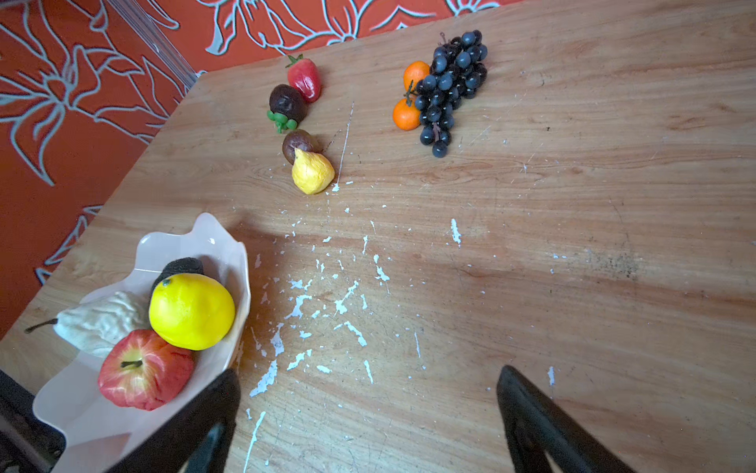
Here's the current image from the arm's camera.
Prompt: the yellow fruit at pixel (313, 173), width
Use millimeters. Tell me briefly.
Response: Maybe 54mm.

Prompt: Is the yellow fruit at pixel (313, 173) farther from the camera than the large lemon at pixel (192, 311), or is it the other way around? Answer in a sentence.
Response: The yellow fruit, it's more distant.

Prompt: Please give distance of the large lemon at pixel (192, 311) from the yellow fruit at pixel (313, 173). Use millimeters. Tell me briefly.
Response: About 194mm apart.

